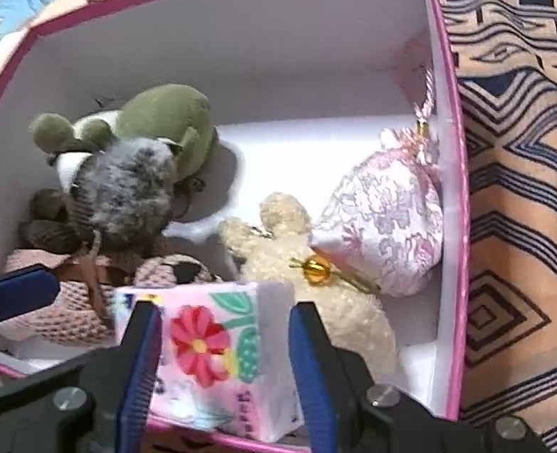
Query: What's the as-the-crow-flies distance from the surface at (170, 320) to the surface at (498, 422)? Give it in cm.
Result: 11.0 cm
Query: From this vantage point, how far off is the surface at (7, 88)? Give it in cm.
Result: 27.0 cm
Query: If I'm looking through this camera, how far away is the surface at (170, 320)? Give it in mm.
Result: 146 mm
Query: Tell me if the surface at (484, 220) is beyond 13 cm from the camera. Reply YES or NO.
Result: YES
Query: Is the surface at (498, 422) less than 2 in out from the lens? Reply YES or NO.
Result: NO
